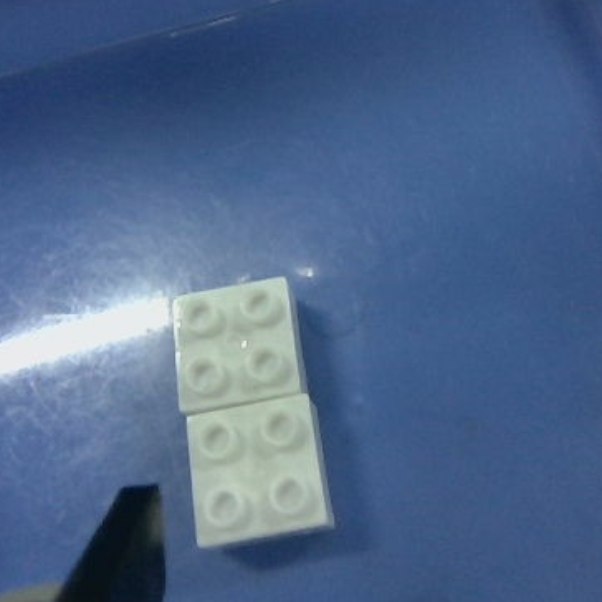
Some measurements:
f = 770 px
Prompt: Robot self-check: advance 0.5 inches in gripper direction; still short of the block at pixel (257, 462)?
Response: Yes.

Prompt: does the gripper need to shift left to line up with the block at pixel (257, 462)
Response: Yes.

